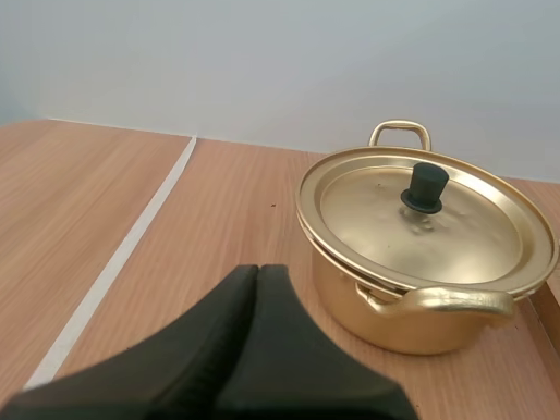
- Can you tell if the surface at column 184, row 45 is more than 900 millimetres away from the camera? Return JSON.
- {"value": false}
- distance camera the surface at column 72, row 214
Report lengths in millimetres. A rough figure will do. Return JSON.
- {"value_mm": 370}
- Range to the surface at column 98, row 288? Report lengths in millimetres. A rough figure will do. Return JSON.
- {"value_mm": 304}
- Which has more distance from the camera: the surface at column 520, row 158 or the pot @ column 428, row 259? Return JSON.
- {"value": "surface at column 520, row 158"}
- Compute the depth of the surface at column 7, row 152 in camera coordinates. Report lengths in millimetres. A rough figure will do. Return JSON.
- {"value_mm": 446}
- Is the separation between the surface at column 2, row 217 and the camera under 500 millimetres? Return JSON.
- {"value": true}
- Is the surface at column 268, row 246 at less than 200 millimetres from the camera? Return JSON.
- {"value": false}
